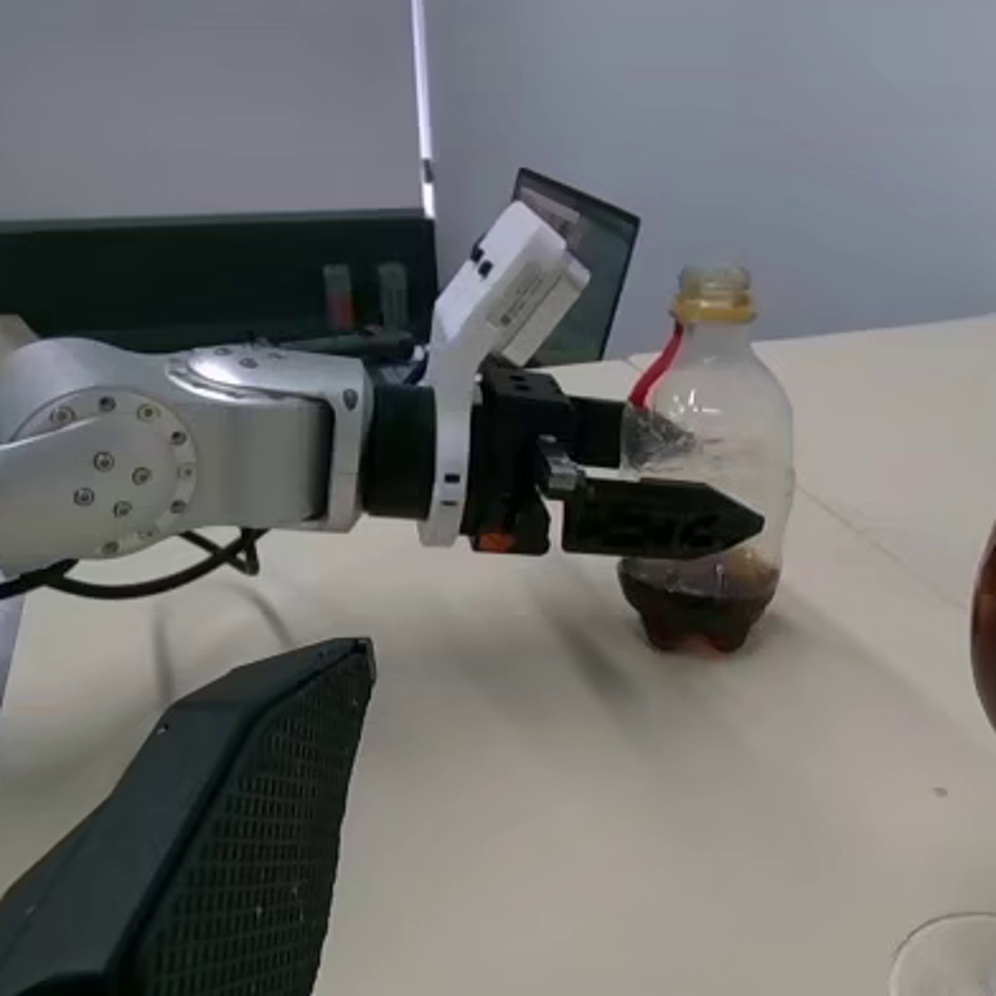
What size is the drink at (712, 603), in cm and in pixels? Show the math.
Physical size ≈ 5.3 cm
Endpoints: (636, 608), (773, 599)
Apparent size = √((773 − 636)² + (608 − 599)²) = 137 px
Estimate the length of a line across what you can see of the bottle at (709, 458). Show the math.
Physical size ≈ 6.4 cm
Endpoints: (622, 456), (790, 461)
Apparent size = √((790 − 622)² + (461 − 456)²) = 168 px
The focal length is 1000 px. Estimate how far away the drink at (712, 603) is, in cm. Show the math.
Depth = focal length × physical size / apparent size = 1000 × 5.3 / 137 = 38.7 cm
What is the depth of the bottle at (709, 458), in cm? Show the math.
Depth = focal length × physical size / apparent size = 1000 × 6.4 / 168 = 38.1 cm
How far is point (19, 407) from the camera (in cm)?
27.3
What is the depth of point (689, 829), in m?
0.305
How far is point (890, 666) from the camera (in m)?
0.383
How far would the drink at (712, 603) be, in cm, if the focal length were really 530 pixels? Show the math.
Depth = focal length × physical size / apparent size = 530 × 5.3 / 137 = 20.5 cm
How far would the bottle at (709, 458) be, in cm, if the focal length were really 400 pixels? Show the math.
Depth = focal length × physical size / apparent size = 400 × 6.4 / 168 = 15.2 cm
